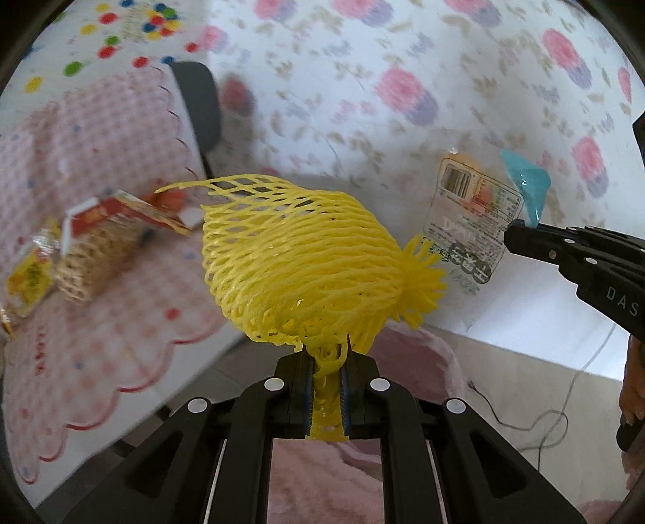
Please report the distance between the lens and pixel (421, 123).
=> Around 45.6 cm.
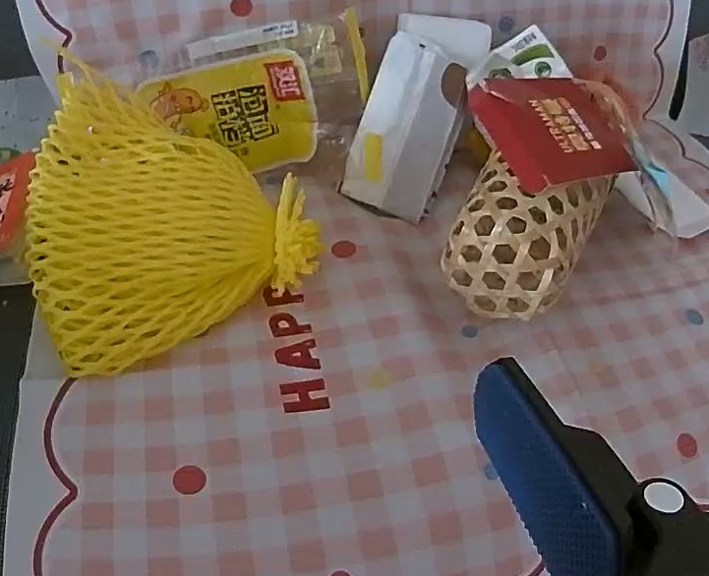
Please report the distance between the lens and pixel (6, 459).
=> Around 25.9 cm.
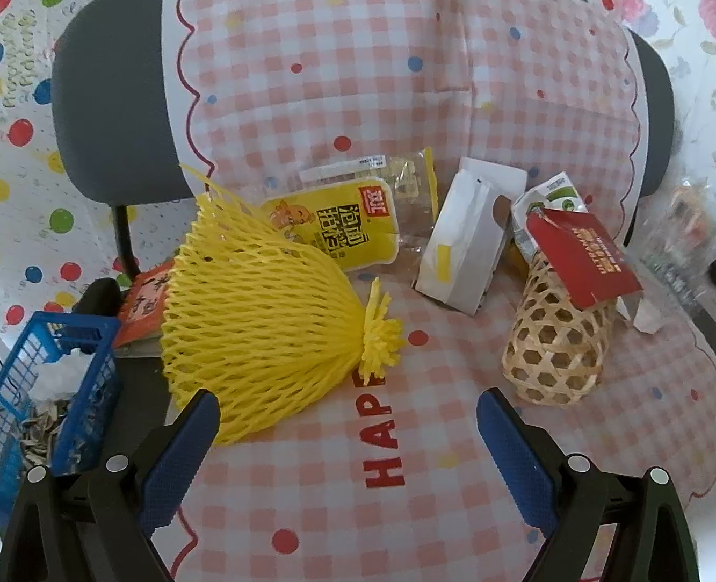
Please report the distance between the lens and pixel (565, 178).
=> Around 24.7 cm.
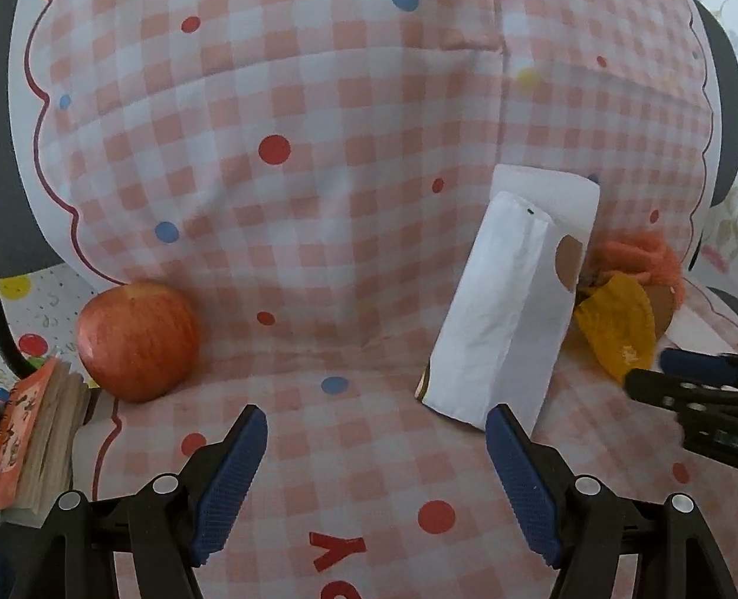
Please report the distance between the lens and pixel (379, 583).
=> Around 10.9 cm.
